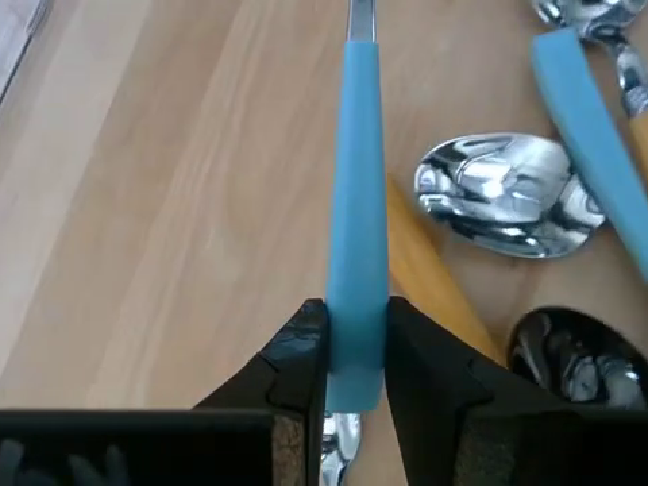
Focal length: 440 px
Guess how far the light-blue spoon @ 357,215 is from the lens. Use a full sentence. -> The distance between the camera and the light-blue spoon @ 357,215 comes out to 4.0 inches.
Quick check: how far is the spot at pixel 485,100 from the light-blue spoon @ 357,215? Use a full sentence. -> The real-world distance between the spot at pixel 485,100 and the light-blue spoon @ 357,215 is approximately 3.8 inches.
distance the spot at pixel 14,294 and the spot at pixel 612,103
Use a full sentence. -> As the crow flies, the spot at pixel 14,294 to the spot at pixel 612,103 is 10.1 inches.
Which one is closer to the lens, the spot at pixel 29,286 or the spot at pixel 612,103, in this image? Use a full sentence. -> Of the spot at pixel 29,286 and the spot at pixel 612,103, the one in front from the camera's view is the spot at pixel 612,103.
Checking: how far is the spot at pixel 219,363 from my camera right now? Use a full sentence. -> In camera coordinates, the spot at pixel 219,363 has a depth of 6.6 inches.
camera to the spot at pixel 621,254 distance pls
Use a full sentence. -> Measured from the camera, the spot at pixel 621,254 is 5.8 inches away.
